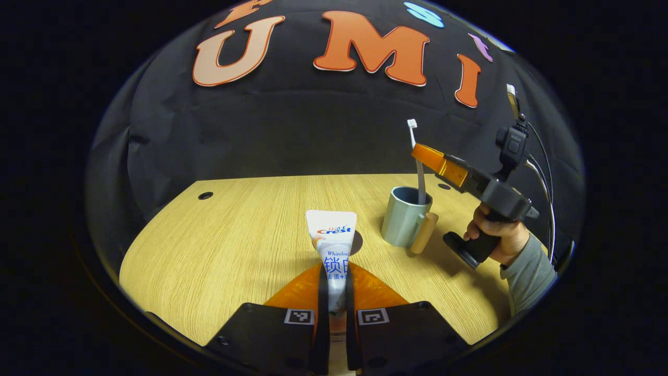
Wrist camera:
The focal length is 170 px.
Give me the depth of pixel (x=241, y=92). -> 15.3 inches
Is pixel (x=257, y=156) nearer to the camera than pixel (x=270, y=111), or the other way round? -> Pixel (x=270, y=111)
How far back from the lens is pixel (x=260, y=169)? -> 23.2 inches
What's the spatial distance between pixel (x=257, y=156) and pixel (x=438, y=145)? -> 29.7 inches
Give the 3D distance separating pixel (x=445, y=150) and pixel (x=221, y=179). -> 39.5 inches
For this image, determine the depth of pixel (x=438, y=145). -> 24.1 inches
